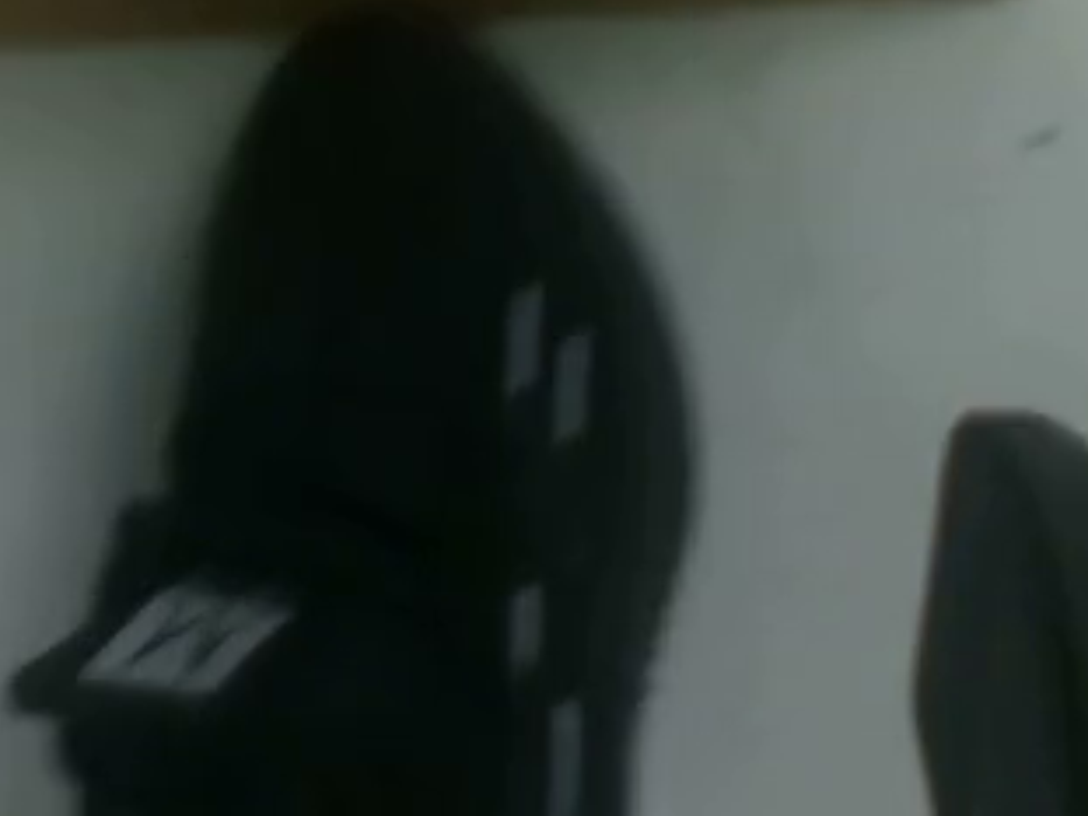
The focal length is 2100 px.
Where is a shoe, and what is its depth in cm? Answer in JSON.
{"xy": [344, 698], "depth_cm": 35.3}
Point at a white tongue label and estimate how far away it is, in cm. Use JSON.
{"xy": [197, 635], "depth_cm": 35.5}
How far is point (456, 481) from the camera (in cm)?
38.6
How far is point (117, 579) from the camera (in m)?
0.383
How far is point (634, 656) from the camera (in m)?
0.406
